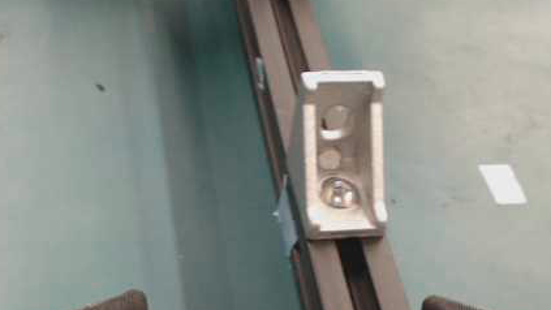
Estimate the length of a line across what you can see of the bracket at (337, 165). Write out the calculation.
True size ≈ 3.8 cm
Endpoints: (336, 70), (339, 238)
Apparent size = √((339 − 336)² + (238 − 70)²) = 168 px
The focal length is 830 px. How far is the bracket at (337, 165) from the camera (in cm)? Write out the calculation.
Depth = focal length × true size / apparent size = 830 × 3.8 / 168 = 18.8 cm
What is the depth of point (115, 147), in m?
0.261
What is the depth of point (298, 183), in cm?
19.6
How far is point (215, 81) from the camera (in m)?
0.288
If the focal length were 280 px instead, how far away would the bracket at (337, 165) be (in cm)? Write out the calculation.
Depth = focal length × true size / apparent size = 280 × 3.8 / 168 = 6.3 cm
